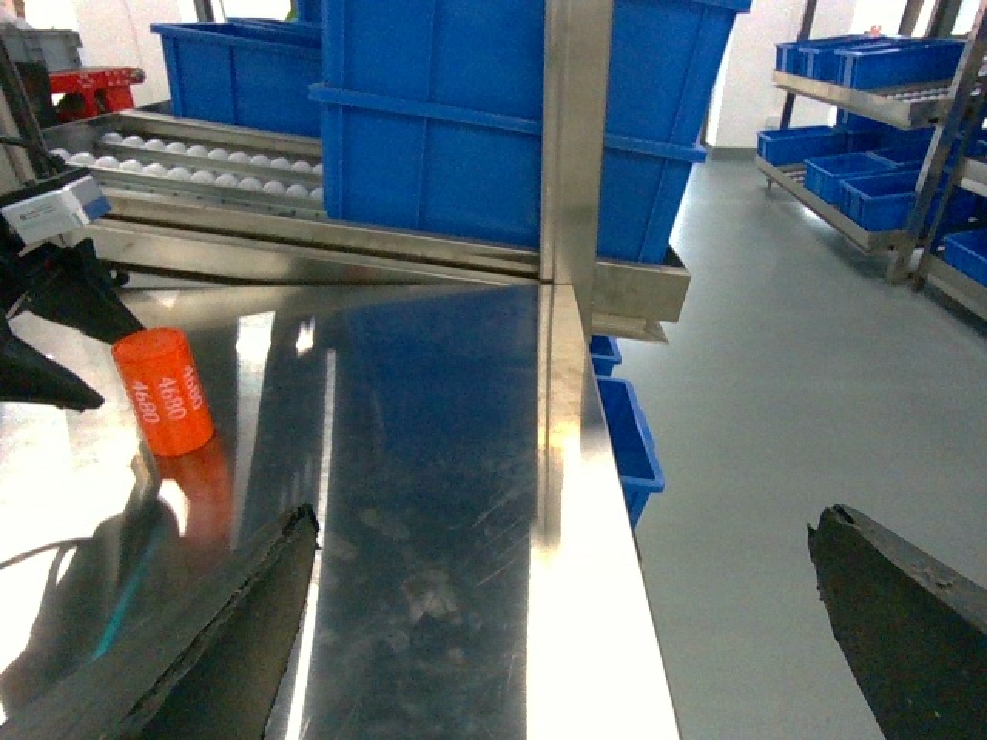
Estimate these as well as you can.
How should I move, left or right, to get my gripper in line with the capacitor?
left
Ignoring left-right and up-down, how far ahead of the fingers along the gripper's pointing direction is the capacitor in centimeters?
28 cm
